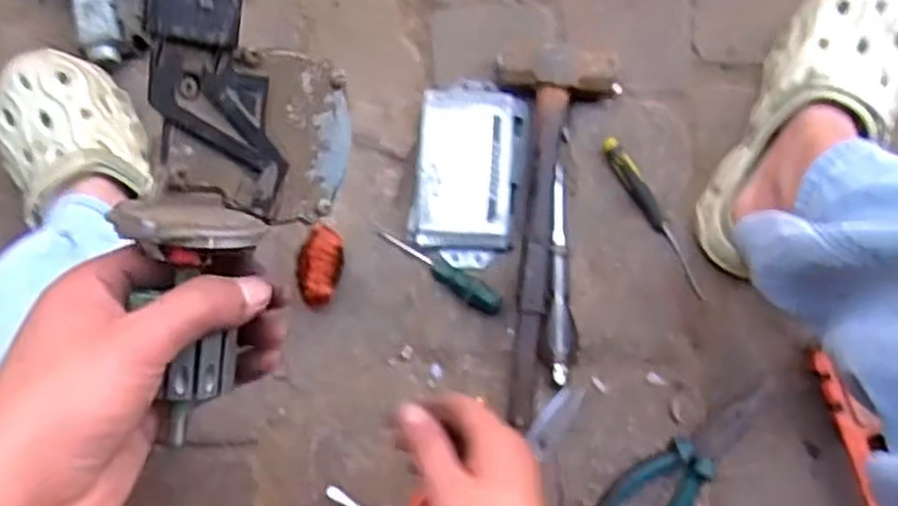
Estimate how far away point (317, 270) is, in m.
0.662
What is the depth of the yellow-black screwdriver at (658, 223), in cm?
67.9
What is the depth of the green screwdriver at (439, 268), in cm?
67.8
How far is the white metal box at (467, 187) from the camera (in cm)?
68.6
